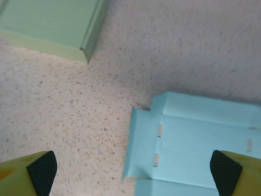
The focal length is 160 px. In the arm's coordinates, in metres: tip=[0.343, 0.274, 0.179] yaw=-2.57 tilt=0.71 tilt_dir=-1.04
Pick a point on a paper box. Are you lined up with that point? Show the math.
Paper box: at (204, 130)
Going straight down, the gripper lands at: (130, 147)
Gap right in the image ≈ 0.120 m
Gap up in the image ≈ 0.024 m
Image right, in the arm's axes = (cos(yaw), sin(yaw)) = (cos(-2.57), sin(-2.57)) = (-0.841, -0.541)
Image up, in the arm's axes = (-sin(yaw), cos(yaw)) = (0.541, -0.841)
Move = gap right × image right + gap up × image up = 0.120 × (-0.841, -0.541) + 0.024 × (0.541, -0.841) = (-0.088, -0.085) m
Target = tip + move = (0.343, 0.274) + (-0.088, -0.085) = (0.255, 0.189) m
Distance to move = √((-0.088)² + (-0.085)²) = 0.122 m
Lined up (within 0.02 m)? 0.122 ≥ 0.02, so no
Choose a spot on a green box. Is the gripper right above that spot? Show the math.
Green box: at (53, 24)
Going straight down, the gripper lands at: (130, 147)
Gap right in the image ≈ -0.119 m
Gap up in the image ≈ 0.186 m
Image right, in the arm's axes = (cos(yaw), sin(yaw)) = (cos(-2.57), sin(-2.57)) = (-0.841, -0.541)
Image up, in the arm's axes = (-sin(yaw), cos(yaw)) = (0.541, -0.841)
Move = gap right × image right + gap up × image up = -0.119 × (-0.841, -0.541) + 0.186 × (0.541, -0.841) = (0.201, -0.092) m
Target = tip + move = (0.343, 0.274) + (0.201, -0.092) = (0.544, 0.182) m
Distance to move = √(0.201² + (-0.092)²) = 0.221 m
Lined up (within 0.02 m)? 0.221 ≥ 0.02, so no
